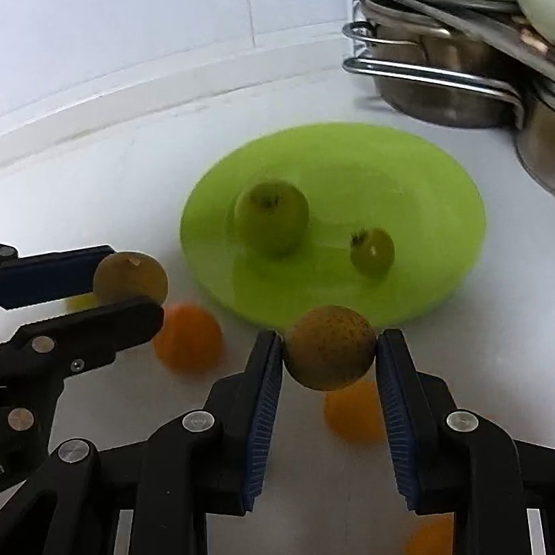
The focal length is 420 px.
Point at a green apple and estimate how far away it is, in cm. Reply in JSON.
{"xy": [272, 217], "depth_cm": 26.1}
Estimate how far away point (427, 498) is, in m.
0.064
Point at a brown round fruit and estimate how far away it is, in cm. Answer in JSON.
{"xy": [131, 281], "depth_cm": 13.8}
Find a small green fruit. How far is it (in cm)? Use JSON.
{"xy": [372, 254], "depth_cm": 25.8}
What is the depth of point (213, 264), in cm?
27.2
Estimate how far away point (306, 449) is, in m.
0.196
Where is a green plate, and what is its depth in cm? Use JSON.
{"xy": [419, 182], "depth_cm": 33.4}
